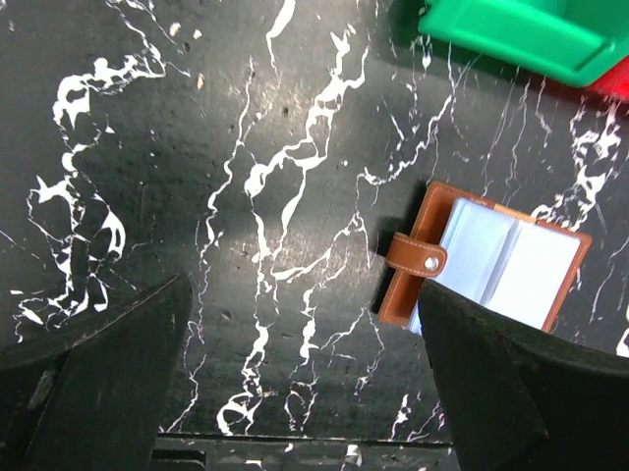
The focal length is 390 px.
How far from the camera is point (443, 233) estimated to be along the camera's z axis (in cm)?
24.4

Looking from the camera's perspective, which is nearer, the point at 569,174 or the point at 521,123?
the point at 521,123

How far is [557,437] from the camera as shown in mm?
66

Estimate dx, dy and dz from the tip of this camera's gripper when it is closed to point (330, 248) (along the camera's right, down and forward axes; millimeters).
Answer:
(17, -12, 109)

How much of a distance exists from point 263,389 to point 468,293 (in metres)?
0.162

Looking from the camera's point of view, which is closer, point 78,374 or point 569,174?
point 78,374

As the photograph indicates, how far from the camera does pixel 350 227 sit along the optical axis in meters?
0.257

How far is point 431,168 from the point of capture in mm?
260

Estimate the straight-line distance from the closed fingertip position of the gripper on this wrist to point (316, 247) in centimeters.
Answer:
10.8

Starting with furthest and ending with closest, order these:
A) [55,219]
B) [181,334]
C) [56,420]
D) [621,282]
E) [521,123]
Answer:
[621,282]
[521,123]
[55,219]
[181,334]
[56,420]

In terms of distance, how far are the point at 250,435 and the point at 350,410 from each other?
78 millimetres

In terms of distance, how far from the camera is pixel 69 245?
220 mm

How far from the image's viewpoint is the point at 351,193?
0.825ft

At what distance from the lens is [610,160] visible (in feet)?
0.965

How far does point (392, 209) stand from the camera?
261 mm

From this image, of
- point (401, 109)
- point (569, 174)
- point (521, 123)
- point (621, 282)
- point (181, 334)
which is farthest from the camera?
point (621, 282)

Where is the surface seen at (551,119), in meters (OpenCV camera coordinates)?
(0.175, -0.085, 0.273)

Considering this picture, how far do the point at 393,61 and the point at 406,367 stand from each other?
0.723 feet

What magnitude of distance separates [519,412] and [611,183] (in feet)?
1.008

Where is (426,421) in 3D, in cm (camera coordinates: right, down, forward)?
(9.9, 15.3, 31.8)

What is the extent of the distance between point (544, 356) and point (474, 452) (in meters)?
0.041

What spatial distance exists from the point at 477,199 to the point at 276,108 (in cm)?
14.8

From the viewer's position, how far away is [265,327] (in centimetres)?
26.2

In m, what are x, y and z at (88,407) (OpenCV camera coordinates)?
(-0.046, 0.036, 0.081)

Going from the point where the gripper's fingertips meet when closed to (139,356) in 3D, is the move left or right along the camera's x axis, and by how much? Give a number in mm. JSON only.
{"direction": "left", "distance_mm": 44}

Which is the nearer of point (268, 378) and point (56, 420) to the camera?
point (56, 420)

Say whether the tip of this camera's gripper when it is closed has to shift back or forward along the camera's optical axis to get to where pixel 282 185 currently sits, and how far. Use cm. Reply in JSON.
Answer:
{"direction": "forward", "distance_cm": 9.1}
